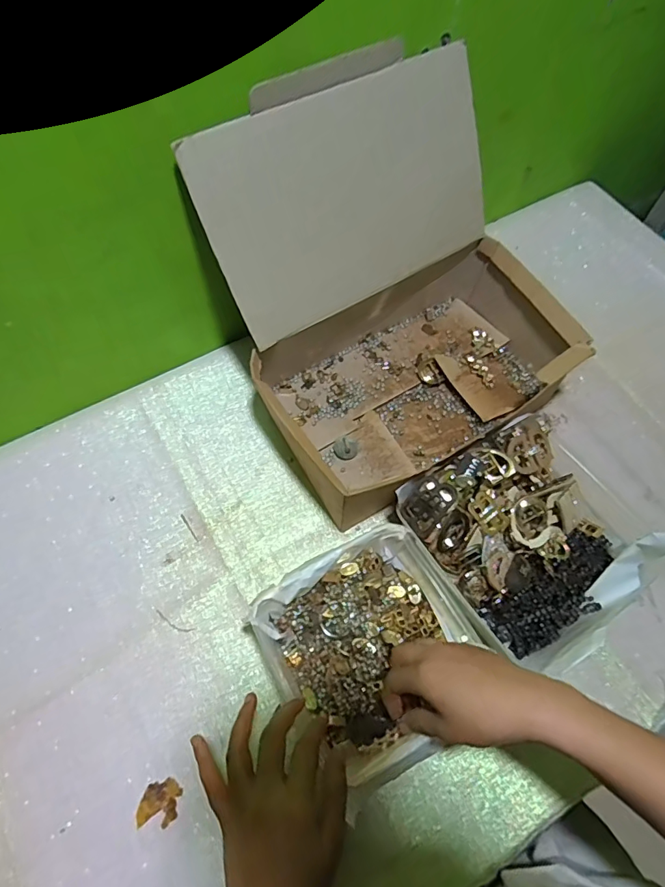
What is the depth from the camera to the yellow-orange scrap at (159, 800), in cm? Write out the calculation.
Opposite edges: (165, 779), (164, 829)
Physical size across the line of sight ≈ 4.3 cm
Size in pixels = sqrt((165 - 164)^2 + (829 - 779)^2) = 50 px
Focal length ≈ 480 px
Depth = focal length * physical size / size in pixels = 480 * 4.3 / 50 = 41.3 cm
